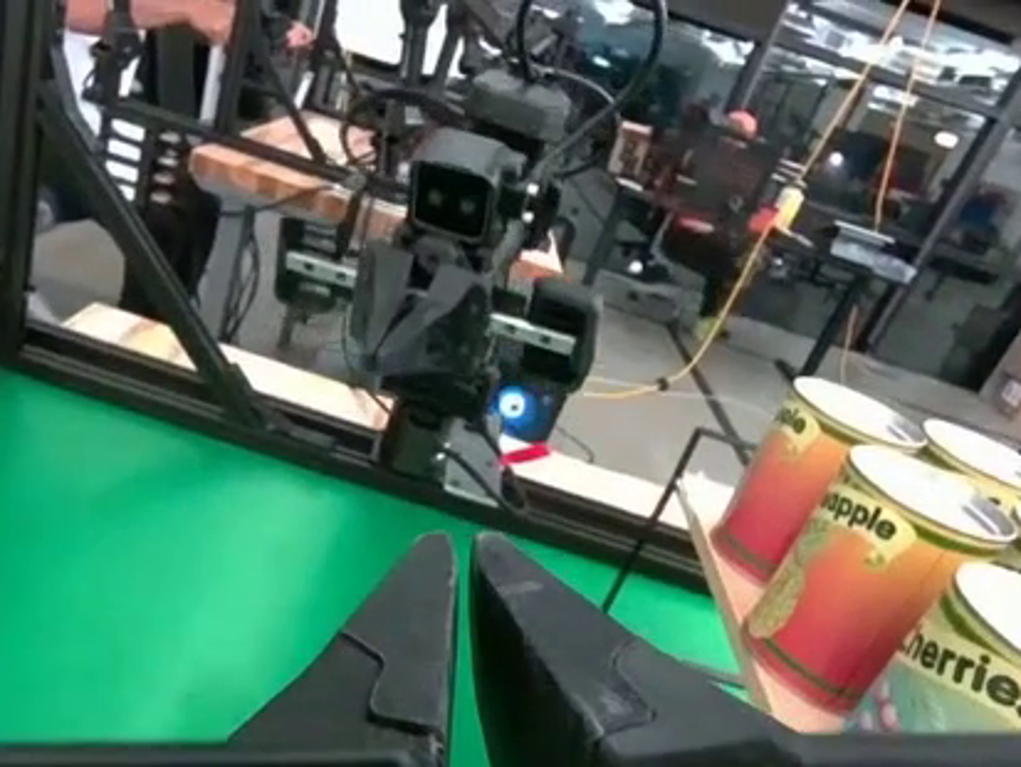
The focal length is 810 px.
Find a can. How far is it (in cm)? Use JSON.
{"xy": [903, 523], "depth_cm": 31.4}
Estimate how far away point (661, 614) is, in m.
0.637
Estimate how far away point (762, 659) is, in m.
0.365
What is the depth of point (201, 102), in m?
1.709
